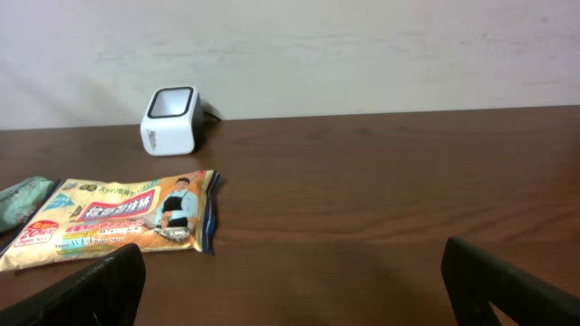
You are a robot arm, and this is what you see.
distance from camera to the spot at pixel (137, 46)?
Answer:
The spot at pixel (137, 46) sits about 55.2 cm away.
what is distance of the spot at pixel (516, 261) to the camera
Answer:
I'd say 27.8 cm.
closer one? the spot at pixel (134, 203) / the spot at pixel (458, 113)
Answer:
Pretty sure it's the spot at pixel (134, 203).
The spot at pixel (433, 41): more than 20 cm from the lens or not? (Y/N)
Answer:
Y
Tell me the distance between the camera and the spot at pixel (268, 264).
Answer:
Roughly 29.7 cm from the viewpoint.
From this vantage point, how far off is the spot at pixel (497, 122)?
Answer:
Looks like 52.5 cm.
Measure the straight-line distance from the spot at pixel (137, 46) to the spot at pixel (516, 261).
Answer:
They're about 65.3 cm apart.
